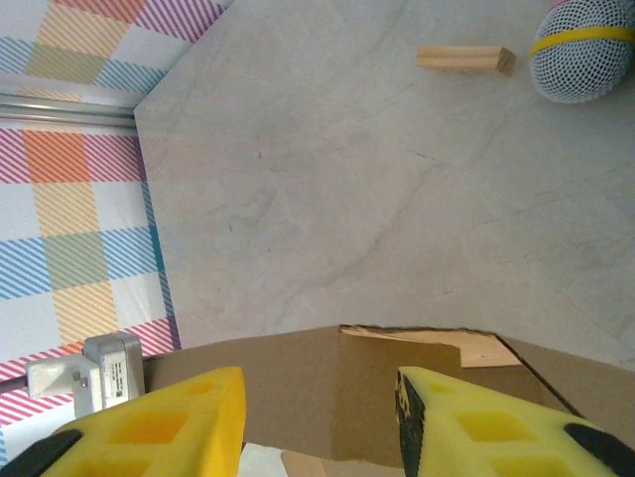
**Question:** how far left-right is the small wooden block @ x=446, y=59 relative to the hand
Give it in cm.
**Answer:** 9.1 to the right

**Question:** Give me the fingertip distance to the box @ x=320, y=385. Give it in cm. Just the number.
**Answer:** 2.7

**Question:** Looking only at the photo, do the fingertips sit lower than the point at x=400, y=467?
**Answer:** no

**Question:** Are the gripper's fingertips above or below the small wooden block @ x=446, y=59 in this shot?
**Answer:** below

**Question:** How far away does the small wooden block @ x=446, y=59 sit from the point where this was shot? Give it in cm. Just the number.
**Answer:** 26.9

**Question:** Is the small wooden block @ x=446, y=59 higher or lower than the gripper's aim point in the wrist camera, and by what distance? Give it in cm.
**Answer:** 6.6 up

